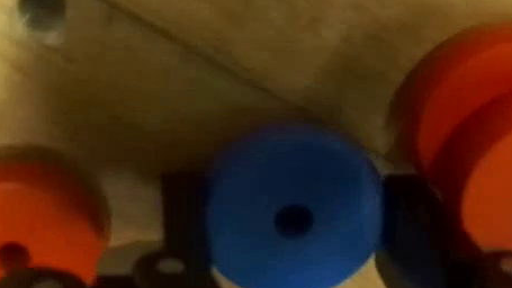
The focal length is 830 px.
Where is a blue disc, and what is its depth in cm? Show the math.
Position in the image: (294, 183)
Edge pixels: (205, 210), (383, 210)
Span in the image = 383 - 205 = 178 px
True span ≈ 3.3 cm
Distance = focal length · true span / span in the image = 830 · 3.3 / 178 = 15.4 cm
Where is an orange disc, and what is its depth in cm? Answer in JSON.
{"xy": [19, 214], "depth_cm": 15.8}
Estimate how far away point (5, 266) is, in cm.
16.4
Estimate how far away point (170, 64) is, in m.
0.156
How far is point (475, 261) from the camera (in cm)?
12.9
